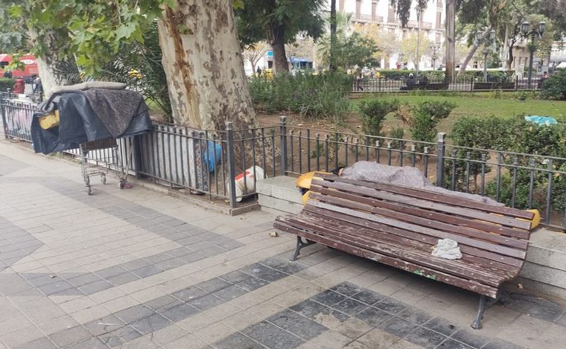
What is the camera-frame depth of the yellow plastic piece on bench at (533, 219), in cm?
448.6
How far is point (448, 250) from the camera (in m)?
4.047
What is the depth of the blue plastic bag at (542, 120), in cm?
575.2
